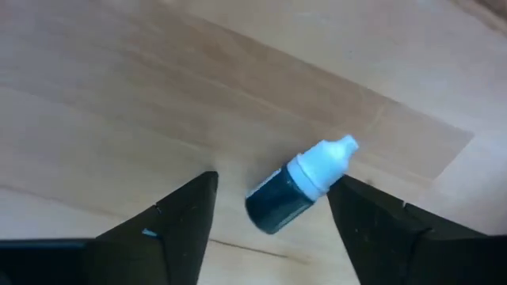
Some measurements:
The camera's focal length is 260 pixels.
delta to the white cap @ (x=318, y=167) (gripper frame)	Right 1.4cm / up 1.3cm / back 0.9cm.
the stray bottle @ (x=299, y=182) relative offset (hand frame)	Right 0.7cm / up 0.8cm / back 1.0cm.
